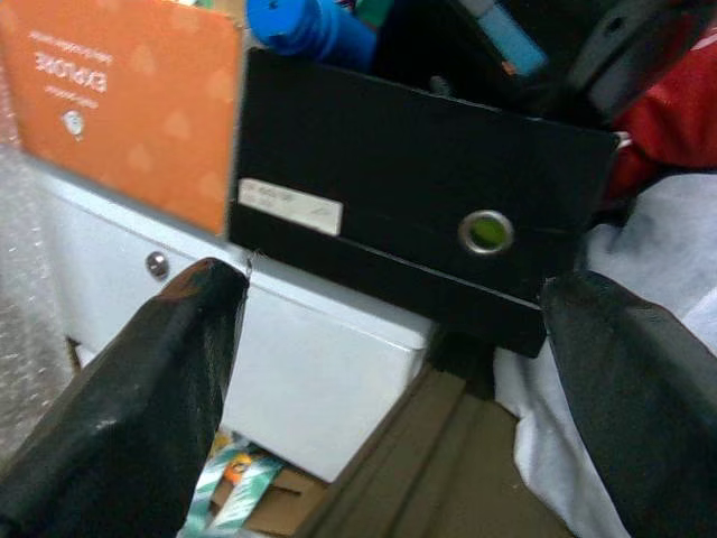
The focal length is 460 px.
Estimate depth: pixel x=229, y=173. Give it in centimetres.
29.5
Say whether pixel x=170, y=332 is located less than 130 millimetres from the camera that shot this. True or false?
true
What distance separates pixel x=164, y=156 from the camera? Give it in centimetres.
31.0
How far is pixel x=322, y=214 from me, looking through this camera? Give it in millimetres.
276
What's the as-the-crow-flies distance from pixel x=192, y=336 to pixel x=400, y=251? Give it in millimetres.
203
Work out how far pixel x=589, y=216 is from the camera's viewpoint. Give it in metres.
0.215
